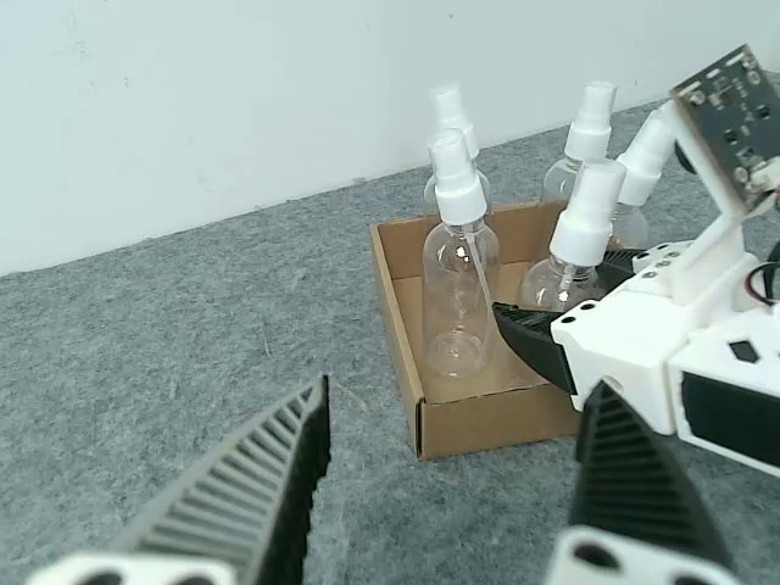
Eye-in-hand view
Should someone behind the camera, looking the same way, grab the grey felt with their right or left hand to avoid reaching across their body? left
Split the photo with one vertical cut so the grey felt and the bottle at (x=461, y=246) land in different parts: is the bottle at (x=461, y=246) in the left or right part? right
Ranked by vertical place in the image, with rank 1 nearest the top edge, which of the bottle at (x=461, y=246) or the grey felt has the higher-numbered rank? the grey felt
Were the photo printed and hung upside down on a wall, which of the grey felt or the bottle at (x=461, y=246) would be seen nearer the ceiling? the grey felt
